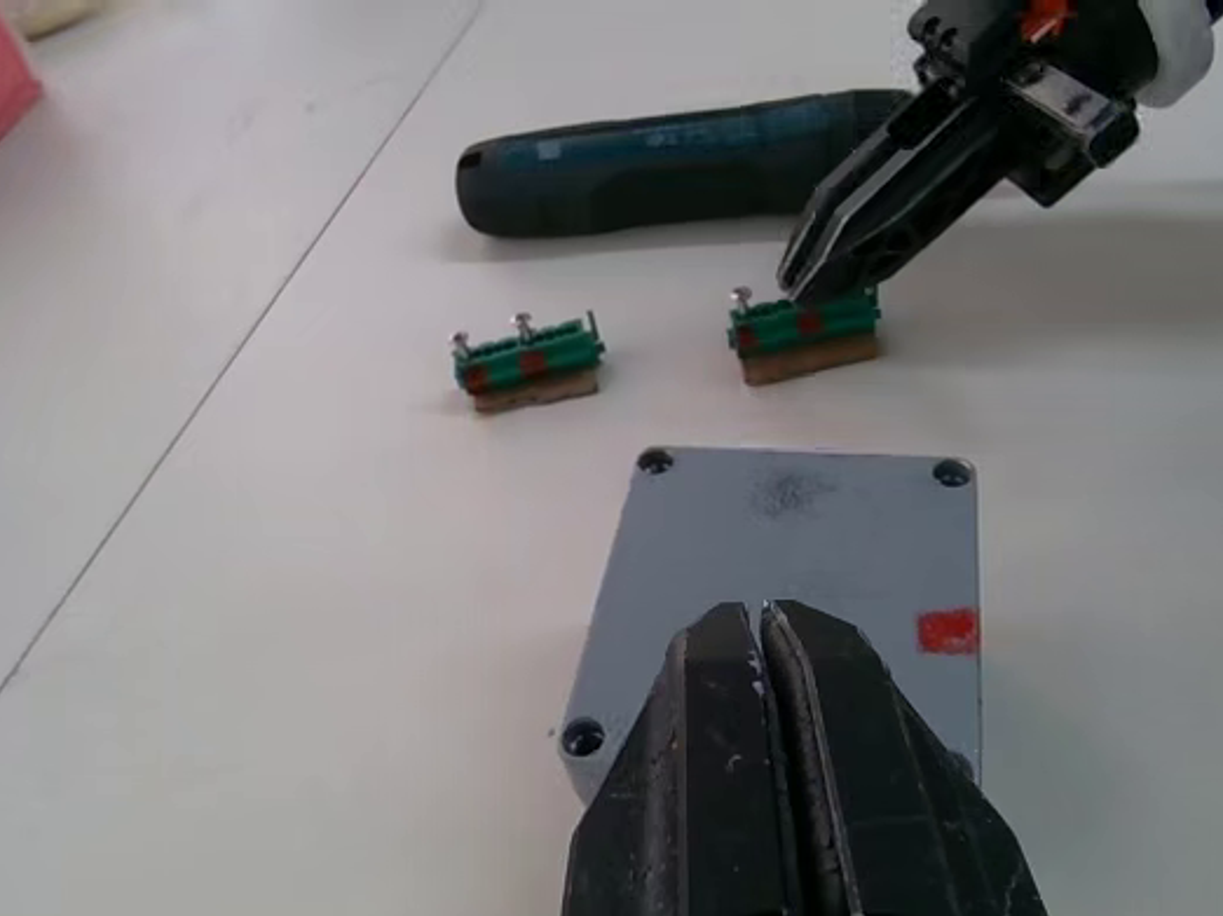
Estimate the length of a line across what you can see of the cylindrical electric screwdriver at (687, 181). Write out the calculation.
Actual span ≈ 3.7 cm
Opposite edges: (679, 113), (692, 220)
Span in pixels = sqrt((692 - 679)^2 + (220 - 113)^2) = 108 px
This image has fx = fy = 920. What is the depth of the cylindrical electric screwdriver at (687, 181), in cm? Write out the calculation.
Distance = focal length * actual span / span in pixels = 920 * 3.7 / 108 = 31.5 cm
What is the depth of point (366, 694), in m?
0.239
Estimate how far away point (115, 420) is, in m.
0.327
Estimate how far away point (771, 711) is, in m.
0.073
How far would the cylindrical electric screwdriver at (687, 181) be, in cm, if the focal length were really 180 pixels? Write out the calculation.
Distance = focal length * actual span / span in pixels = 180 * 3.7 / 108 = 6.2 cm
